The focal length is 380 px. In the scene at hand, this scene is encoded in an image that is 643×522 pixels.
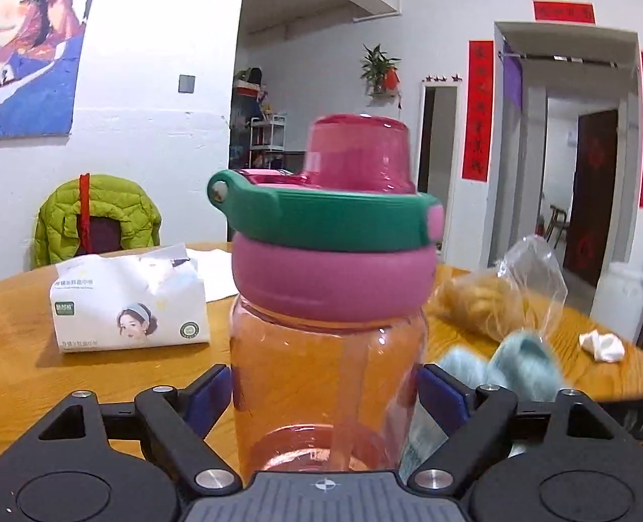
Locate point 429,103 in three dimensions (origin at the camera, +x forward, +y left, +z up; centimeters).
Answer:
(265.6, -83.4, 123.6)

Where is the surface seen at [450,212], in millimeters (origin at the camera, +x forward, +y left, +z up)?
(2677, -965, 368)

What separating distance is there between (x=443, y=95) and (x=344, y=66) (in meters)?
0.951

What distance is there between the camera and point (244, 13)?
121.31 inches

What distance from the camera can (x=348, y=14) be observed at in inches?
112.66

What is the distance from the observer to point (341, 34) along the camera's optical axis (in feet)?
9.683

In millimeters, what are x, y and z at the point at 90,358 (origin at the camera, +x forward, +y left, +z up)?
(293, 217, -89)

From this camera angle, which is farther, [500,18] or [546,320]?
[500,18]

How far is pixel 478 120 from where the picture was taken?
242.5 cm

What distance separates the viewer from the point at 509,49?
8.141ft

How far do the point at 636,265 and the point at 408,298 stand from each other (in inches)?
107.51

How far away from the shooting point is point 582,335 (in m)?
0.381

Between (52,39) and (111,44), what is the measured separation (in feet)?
0.922

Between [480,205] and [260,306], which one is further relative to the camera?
[480,205]

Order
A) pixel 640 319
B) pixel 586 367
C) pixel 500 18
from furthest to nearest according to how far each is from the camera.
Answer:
pixel 500 18
pixel 640 319
pixel 586 367

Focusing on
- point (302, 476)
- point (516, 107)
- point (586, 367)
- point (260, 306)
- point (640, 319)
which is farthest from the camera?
point (516, 107)

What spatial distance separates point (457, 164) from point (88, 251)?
2.422 m

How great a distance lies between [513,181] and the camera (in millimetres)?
3080

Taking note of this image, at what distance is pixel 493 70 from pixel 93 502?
295.3cm

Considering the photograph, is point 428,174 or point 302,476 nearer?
point 302,476

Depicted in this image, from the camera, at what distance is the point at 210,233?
1.835 metres

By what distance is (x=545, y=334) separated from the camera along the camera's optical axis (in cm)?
31.9

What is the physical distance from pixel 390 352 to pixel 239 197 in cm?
6.2
